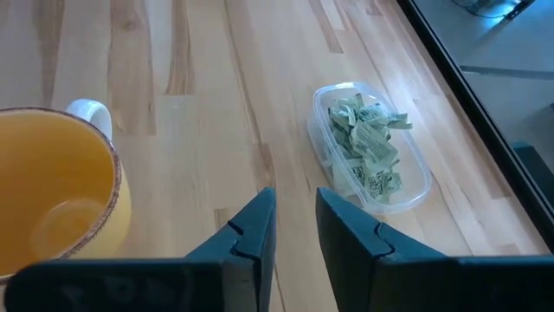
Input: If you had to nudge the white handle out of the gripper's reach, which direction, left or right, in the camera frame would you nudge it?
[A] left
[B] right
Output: A
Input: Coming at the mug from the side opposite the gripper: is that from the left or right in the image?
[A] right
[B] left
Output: B
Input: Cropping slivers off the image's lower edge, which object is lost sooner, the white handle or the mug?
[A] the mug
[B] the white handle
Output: A
